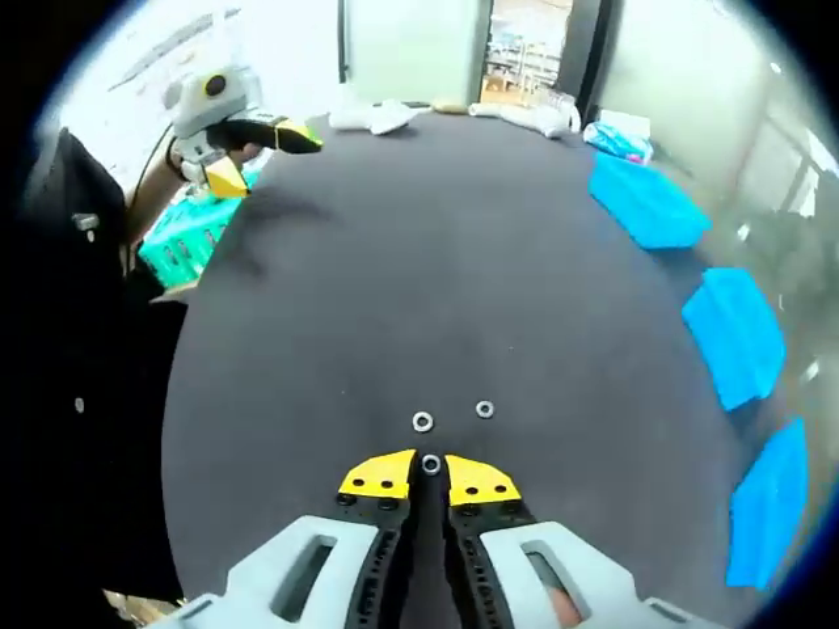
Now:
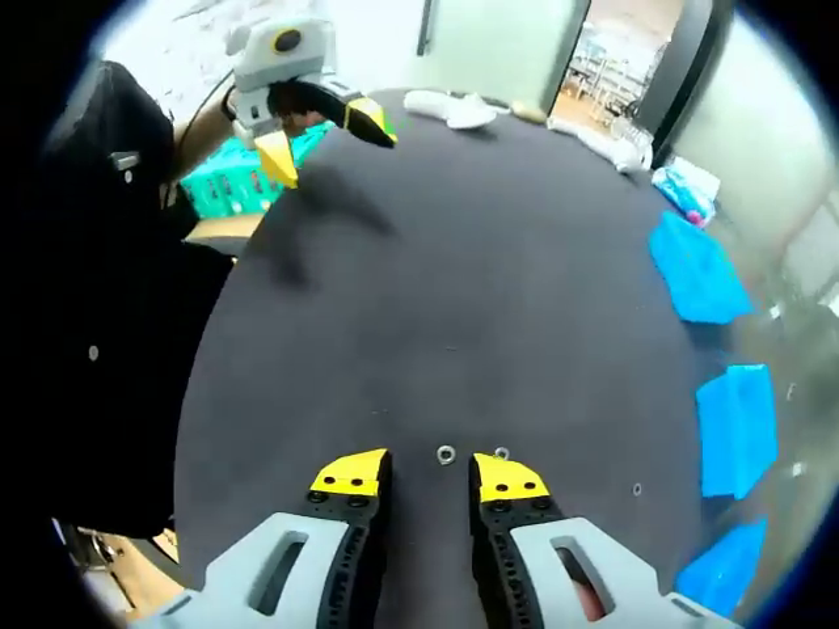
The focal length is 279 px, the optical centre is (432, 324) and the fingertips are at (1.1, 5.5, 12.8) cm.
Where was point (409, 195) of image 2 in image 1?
[347, 194]
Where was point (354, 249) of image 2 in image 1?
[305, 246]
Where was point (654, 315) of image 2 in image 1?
[614, 249]
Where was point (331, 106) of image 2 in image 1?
[262, 134]
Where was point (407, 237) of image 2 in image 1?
[352, 229]
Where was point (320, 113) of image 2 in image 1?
[254, 143]
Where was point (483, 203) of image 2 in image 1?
[417, 187]
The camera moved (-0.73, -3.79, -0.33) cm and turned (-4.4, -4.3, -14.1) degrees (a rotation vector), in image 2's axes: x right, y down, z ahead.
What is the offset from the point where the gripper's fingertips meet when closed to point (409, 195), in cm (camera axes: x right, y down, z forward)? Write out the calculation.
In image 1: (347, 194)
Lens distortion: too large to triangulate
Depth by eye ≈ 22.7 cm
Right of the camera ≈ -2.0 cm
Down from the camera ≈ -11.3 cm
Offset = (right, down, depth) − fingertips = (-2.0, -11.3, 22.7) − (1.1, 5.5, 12.8) = (-3.1, -16.8, 9.9) cm
Between the fingers? no
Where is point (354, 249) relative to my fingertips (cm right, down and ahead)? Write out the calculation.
In image 1: (305, 246)
Lens distortion: too large to triangulate
Depth by eye ≈ 19.2 cm
Right of the camera ≈ -5.7 cm
Down from the camera ≈ -5.4 cm
Offset = (right, down, depth) − fingertips = (-5.7, -5.4, 19.2) − (1.1, 5.5, 12.8) = (-6.8, -10.9, 6.4) cm
Between the fingers? no
